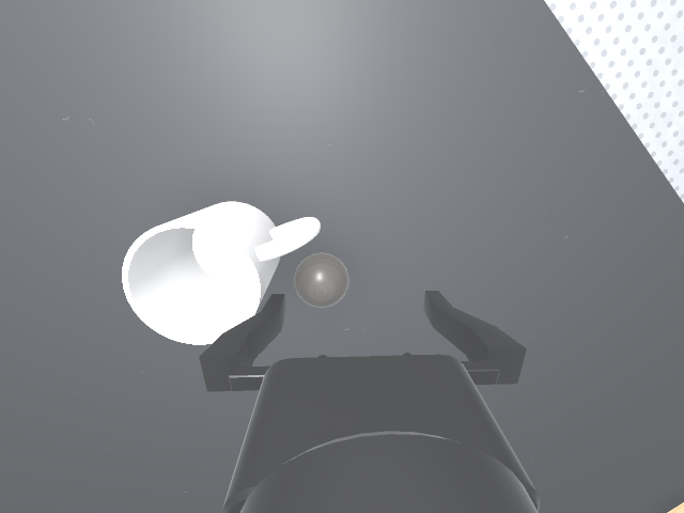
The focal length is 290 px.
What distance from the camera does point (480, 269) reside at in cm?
24.5

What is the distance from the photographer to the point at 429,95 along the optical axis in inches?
7.95

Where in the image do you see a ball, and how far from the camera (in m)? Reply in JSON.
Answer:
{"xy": [321, 280], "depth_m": 0.197}

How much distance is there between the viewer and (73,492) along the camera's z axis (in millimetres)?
295

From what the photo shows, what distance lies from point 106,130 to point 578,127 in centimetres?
33.7

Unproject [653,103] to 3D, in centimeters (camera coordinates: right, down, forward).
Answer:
(117.1, -57.6, 108.6)

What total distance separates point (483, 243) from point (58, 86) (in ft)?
1.053

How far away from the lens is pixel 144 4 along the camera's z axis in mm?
177

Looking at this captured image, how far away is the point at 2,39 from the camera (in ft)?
0.586

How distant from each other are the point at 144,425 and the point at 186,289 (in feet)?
0.588

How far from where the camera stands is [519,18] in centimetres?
19.1

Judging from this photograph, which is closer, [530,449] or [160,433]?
[160,433]

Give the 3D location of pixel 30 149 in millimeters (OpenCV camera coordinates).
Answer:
(-213, -74, 198)

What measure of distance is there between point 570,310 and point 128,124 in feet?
1.262

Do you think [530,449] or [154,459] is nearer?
[154,459]

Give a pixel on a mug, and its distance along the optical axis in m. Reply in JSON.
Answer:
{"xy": [207, 270], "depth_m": 0.227}

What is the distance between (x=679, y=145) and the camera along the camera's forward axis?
1141 millimetres

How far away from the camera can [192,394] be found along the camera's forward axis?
0.267m

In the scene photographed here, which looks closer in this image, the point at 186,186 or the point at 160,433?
the point at 186,186
